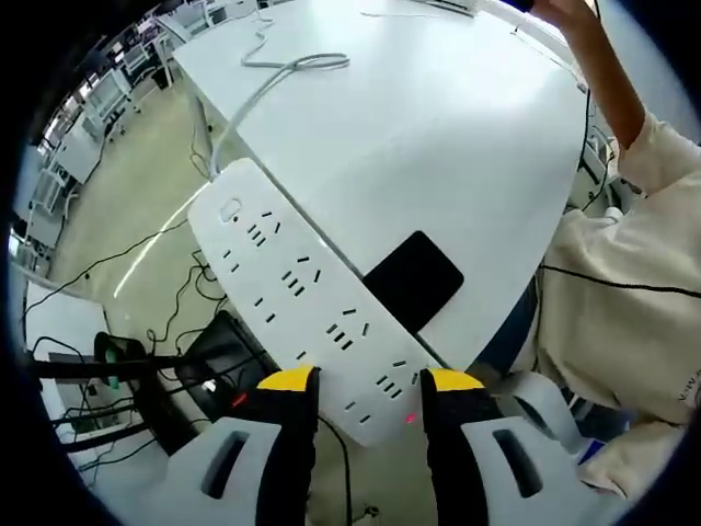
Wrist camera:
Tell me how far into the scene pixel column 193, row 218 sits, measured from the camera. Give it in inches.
Pixel column 193, row 218 sits about 5.6 inches away.
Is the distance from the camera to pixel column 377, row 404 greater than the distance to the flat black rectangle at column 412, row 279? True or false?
False.
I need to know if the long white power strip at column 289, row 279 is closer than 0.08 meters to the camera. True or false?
False.
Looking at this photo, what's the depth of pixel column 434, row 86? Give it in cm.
Roughly 21.7 centimeters from the viewpoint.
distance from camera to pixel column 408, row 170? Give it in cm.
Around 17.4 centimeters.
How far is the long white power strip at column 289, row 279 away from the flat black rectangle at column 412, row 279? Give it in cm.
Close to 7.8 centimeters.
